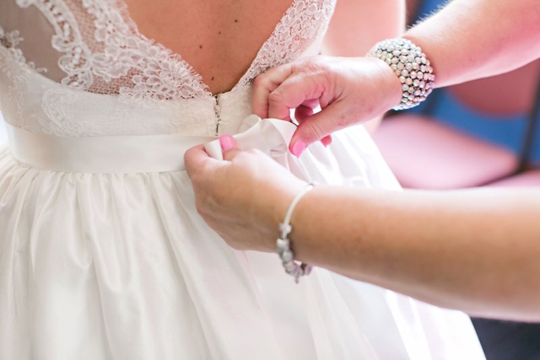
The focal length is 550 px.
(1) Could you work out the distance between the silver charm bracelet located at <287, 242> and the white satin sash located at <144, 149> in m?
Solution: About 0.16m.
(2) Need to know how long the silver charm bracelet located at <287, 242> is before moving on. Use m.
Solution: Roughly 0.06m.
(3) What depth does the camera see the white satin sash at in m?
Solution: Estimated at 0.46m.
